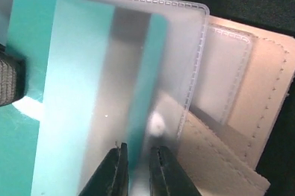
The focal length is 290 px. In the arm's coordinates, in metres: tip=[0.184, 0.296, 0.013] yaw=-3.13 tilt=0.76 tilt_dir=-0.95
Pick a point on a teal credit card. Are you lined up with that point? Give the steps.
Teal credit card: pixel (68, 84)
Going straight down, the gripper lands at: (139, 163)
Gap right in the picture ≈ -0.022 m
Gap up in the picture ≈ 0.026 m
Picture right, in the arm's axes = (cos(yaw), sin(yaw)) = (cos(-3.13), sin(-3.13)) = (-1.000, -0.012)
Picture up, in the arm's axes = (-sin(yaw), cos(yaw)) = (0.012, -1.000)
Move = gap right × picture right + gap up × picture up = -0.022 × (-1.000, -0.012) + 0.026 × (0.012, -1.000) = (0.022, -0.026) m
New position = tip + move = (0.184, 0.296) + (0.022, -0.026) = (0.206, 0.270) m
Distance to move = √(0.022² + (-0.026)²) = 0.034 m
Lined up (within 0.02 m)? 0.034 ≥ 0.02, so no
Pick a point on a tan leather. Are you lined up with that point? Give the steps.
Tan leather: pixel (261, 98)
Going straight down, the gripper lands at: (139, 163)
Gap right in the picture ≈ 0.037 m
Gap up in the picture ≈ 0.021 m
Picture right, in the arm's axes = (cos(yaw), sin(yaw)) = (cos(-3.13), sin(-3.13)) = (-1.000, -0.012)
Picture up, in the arm's axes = (-sin(yaw), cos(yaw)) = (0.012, -1.000)
Move = gap right × picture right + gap up × picture up = 0.037 × (-1.000, -0.012) + 0.021 × (0.012, -1.000) = (-0.037, -0.021) m
New position = tip + move = (0.184, 0.296) + (-0.037, -0.021) = (0.147, 0.275) m
Distance to move = √((-0.037)² + (-0.021)²) = 0.043 m
Lined up (within 0.02 m)? 0.043 ≥ 0.02, so no
